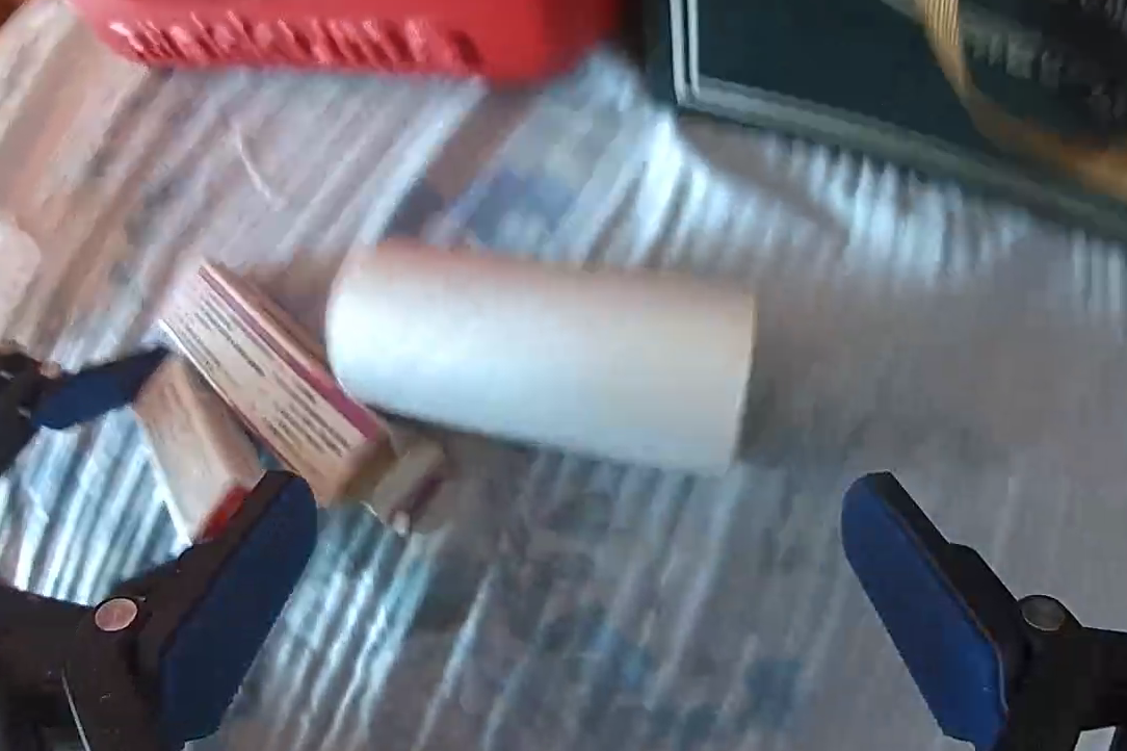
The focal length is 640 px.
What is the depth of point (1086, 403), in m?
0.143
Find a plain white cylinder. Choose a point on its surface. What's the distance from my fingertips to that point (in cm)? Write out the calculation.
Where the fingertips would meet: pixel (584, 463), depth: about 12.9 cm
Plain white cylinder: pixel (624, 365), depth: about 12.7 cm
Forward = object depth - fingertip depth = 12.7 - 12.9 = -0.2 cm
Right of the fingertips: about 0.8 cm
Down from the fingertips: about -2.1 cm
Straight-line distance = sqrt(forward^2 + right^2 + down^2) = sqrt((-0.2)^2 + 0.8^2 + (-2.1)^2) = 2.3 cm
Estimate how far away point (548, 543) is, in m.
0.153
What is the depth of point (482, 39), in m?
0.174
